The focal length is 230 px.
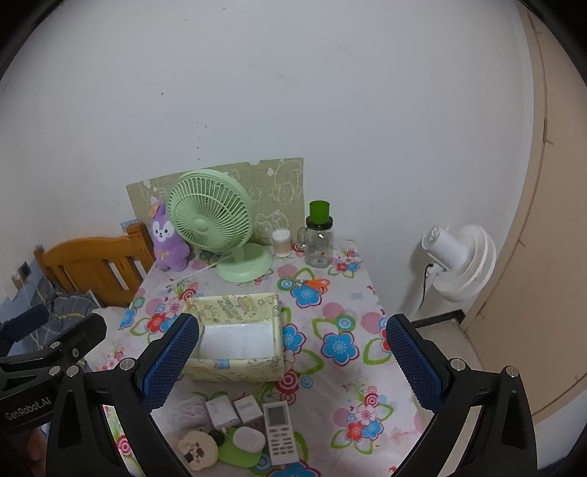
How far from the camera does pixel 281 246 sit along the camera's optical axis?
0.677m

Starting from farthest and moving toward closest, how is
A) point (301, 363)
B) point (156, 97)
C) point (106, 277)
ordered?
point (106, 277), point (156, 97), point (301, 363)

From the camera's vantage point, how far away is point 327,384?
1.215ft

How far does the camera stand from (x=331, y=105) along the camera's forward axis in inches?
20.27

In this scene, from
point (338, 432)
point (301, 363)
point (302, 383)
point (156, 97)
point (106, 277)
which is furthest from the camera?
point (106, 277)

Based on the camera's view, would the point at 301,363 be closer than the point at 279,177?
Yes

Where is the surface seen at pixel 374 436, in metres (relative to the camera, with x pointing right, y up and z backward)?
(0.143, -0.319, -0.271)

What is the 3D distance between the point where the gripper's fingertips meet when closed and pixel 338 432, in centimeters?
32.7

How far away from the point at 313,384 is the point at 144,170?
0.745 metres

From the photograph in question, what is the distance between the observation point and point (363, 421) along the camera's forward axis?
30.1 cm

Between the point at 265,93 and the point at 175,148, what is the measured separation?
29.9 cm

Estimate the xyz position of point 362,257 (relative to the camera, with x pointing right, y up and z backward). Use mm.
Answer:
(267, -22, -823)

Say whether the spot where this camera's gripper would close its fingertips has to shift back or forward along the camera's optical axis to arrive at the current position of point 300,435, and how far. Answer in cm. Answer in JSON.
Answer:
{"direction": "forward", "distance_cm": 16.1}

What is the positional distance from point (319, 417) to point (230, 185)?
468 millimetres

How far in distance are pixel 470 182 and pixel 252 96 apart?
82.5 centimetres

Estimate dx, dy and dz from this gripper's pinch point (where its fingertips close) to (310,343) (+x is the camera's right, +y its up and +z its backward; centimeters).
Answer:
(3.8, -16.0, -32.0)

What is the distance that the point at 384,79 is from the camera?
1.508 ft

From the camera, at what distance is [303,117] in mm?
535

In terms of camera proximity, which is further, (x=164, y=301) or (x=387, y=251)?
(x=387, y=251)

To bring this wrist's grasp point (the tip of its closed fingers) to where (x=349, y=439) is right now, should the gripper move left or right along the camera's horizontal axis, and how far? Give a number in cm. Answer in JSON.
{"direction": "right", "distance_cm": 9.6}

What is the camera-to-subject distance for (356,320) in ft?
1.598

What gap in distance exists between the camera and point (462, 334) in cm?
109.2

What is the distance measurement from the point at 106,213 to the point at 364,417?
3.258ft

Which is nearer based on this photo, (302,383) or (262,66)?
(302,383)

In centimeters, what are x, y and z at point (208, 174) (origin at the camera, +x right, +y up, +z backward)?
(-16.5, 15.2, -41.0)

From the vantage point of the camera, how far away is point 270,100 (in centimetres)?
50.0

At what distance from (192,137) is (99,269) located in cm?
74.2
